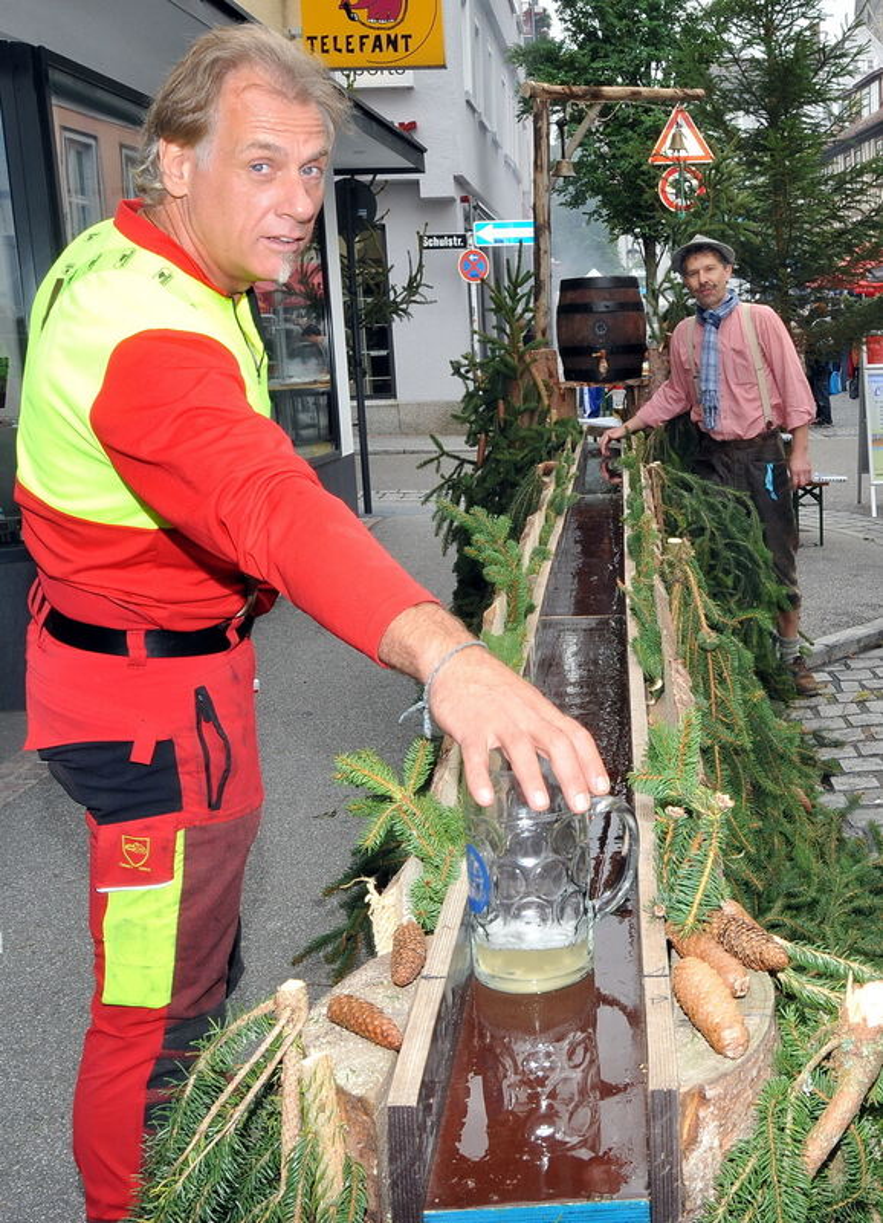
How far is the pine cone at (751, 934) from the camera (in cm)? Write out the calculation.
Edge pixels: (716, 910), (781, 971)
Actual size ≈ 13.2 cm
Size in pixels = √((781 − 716)² + (971 − 910)²) = 89 px
Focal length ≈ 1340 px
Depth = focal length × actual size / size in pixels = 1340 × 13.2 / 89 = 198.7 cm
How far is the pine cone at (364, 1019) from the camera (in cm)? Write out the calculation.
Edge pixels: (328, 1002), (402, 1039)
Actual size ≈ 11.5 cm
Size in pixels = √((402 − 328)² + (1039 − 1002)²) = 83 px
Depth = focal length × actual size / size in pixels = 1340 × 11.5 / 83 = 185.7 cm
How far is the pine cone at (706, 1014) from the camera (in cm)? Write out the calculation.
Edge pixels: (677, 958), (743, 1055)
Actual size ≈ 15.6 cm
Size in pixels = √((743 − 677)² + (1055 − 958)²) = 117 px
Depth = focal length × actual size / size in pixels = 1340 × 15.6 / 117 = 178.7 cm
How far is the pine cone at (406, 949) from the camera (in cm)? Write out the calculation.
Edge pixels: (410, 919), (405, 987)
Actual size ≈ 10.3 cm
Size in pixels = √((410 − 405)² + (987 − 919)²) = 68 px
Depth = focal length × actual size / size in pixels = 1340 × 10.3 / 68 = 203.0 cm
